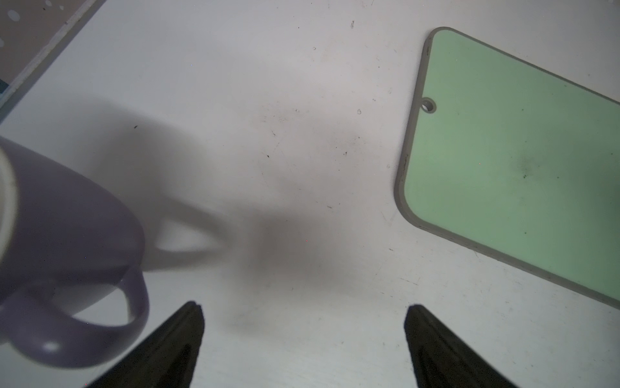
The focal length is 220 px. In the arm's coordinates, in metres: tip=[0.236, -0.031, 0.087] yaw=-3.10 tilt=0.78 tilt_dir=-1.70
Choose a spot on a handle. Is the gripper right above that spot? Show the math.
Handle: pixel (59, 340)
Spot straight below the gripper: (291, 290)
Error right in the picture ≈ -0.082 m
Error up in the picture ≈ -0.001 m
Picture right, in the arm's axes = (cos(yaw), sin(yaw)) = (cos(-3.10), sin(-3.10)) = (-0.999, -0.042)
Picture up, in the arm's axes = (-sin(yaw), cos(yaw)) = (0.042, -0.999)
Move = error right × picture right + error up × picture up = -0.082 × (-0.999, -0.042) + (-0.001) × (0.042, -0.999) = (0.082, 0.004) m
New position = tip + move = (0.236, -0.031) + (0.082, 0.004) = (0.318, -0.027) m
Length of the move = √(0.082² + 0.004²) = 0.082 m
Lined up (within 0.02 m)? 0.082 ≥ 0.02, so no
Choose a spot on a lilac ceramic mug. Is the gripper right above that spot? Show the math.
Lilac ceramic mug: pixel (72, 236)
Spot straight below the gripper: (291, 290)
Error right in the picture ≈ -0.101 m
Error up in the picture ≈ 0.031 m
Picture right, in the arm's axes = (cos(yaw), sin(yaw)) = (cos(-3.10), sin(-3.10)) = (-0.999, -0.042)
Picture up, in the arm's axes = (-sin(yaw), cos(yaw)) = (0.042, -0.999)
Move = error right × picture right + error up × picture up = -0.101 × (-0.999, -0.042) + 0.031 × (0.042, -0.999) = (0.102, -0.027) m
New position = tip + move = (0.236, -0.031) + (0.102, -0.027) = (0.338, -0.058) m
Length of the move = √(0.102² + (-0.027)²) = 0.106 m
Lined up (within 0.02 m)? 0.106 ≥ 0.02, so no
